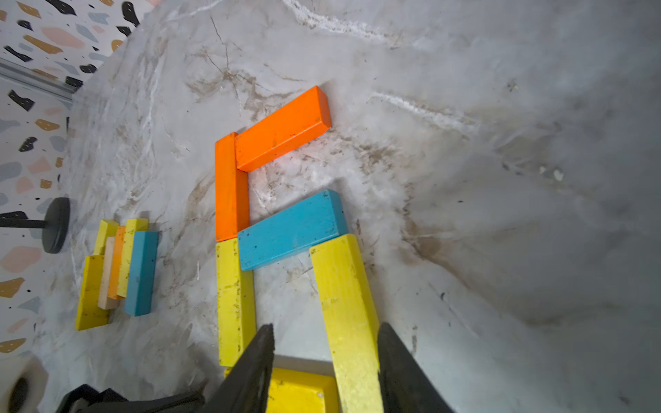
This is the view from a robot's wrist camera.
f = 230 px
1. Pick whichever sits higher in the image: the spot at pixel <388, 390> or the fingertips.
The fingertips
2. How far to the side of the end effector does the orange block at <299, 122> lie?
2.1cm left
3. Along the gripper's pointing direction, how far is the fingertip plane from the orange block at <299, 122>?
About 11.3cm
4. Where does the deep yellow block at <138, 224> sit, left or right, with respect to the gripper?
Left
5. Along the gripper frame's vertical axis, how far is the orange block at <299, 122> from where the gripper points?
6.2cm up
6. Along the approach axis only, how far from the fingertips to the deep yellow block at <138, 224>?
About 18.4cm
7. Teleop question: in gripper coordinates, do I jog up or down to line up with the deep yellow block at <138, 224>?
Down
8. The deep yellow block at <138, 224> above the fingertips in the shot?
Yes
